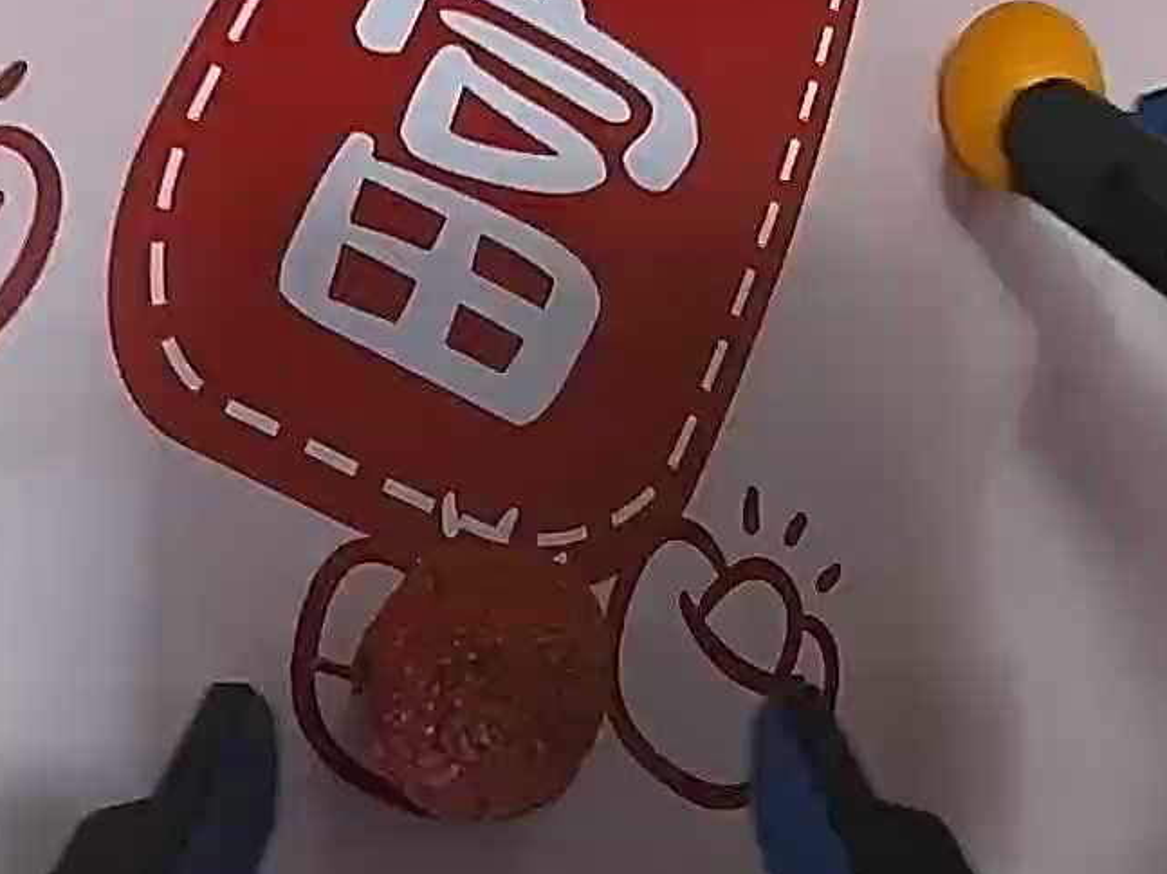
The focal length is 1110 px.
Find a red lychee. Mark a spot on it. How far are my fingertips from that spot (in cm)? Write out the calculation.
Where the fingertips would meet: pixel (499, 722), depth ~ 13.1 cm
Red lychee: pixel (484, 709), depth ~ 11.7 cm
Ahead = object depth - fingertip depth = 11.7 - 13.1 = -1.4 cm
Right of the fingertips ~ -0.2 cm
Down from the fingertips ~ -0.5 cm
Straight-line distance = sqrt(ahead**2 + right**2 + down**2) = sqrt((-1.4)**2 + (-0.2)**2 + (-0.5)**2) = 1.5 cm
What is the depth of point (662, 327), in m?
0.163
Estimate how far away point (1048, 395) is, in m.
0.196
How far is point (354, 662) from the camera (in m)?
0.129
